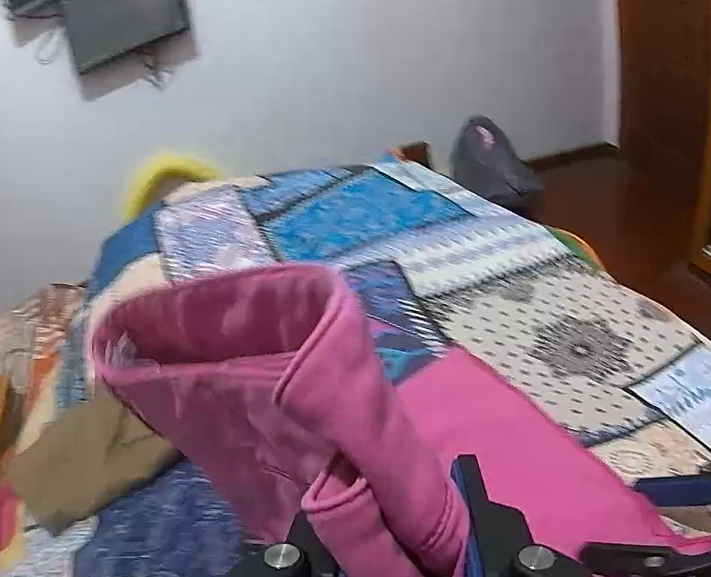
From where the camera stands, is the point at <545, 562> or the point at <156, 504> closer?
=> That's the point at <545, 562>.
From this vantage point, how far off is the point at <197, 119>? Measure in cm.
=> The camera is 146.9 cm from the point at <197, 119>.
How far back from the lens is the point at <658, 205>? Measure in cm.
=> Maybe 170.2 cm.
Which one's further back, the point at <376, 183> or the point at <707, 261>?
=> The more distant is the point at <707, 261>.
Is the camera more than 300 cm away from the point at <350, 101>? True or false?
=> false
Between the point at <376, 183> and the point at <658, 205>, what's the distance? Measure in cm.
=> The distance is about 161.1 cm.
